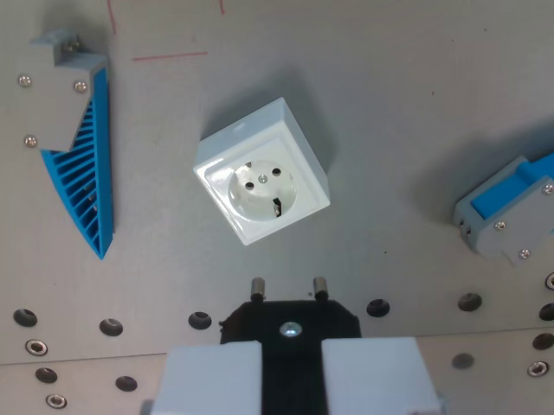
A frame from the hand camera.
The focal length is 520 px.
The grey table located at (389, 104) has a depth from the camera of 335 mm.
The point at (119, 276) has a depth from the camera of 392 mm.
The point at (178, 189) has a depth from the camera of 360 mm.
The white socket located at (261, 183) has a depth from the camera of 323 mm.
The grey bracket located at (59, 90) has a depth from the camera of 288 mm.
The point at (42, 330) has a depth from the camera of 415 mm.
